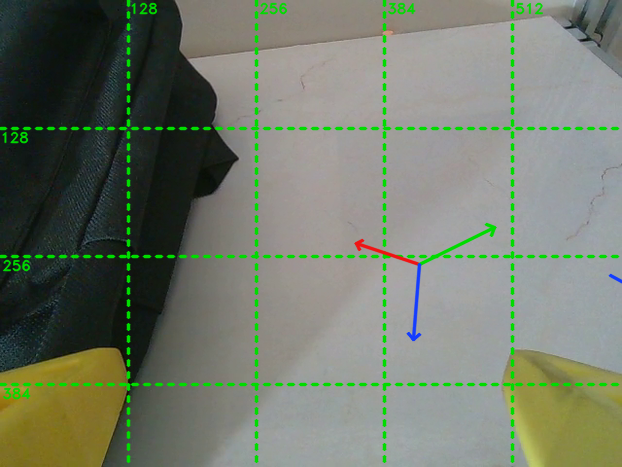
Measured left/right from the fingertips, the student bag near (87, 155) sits 3.8 inches left.
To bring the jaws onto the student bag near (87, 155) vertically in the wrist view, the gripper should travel 1.1 inches up.
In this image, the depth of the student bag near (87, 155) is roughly 6.3 inches.
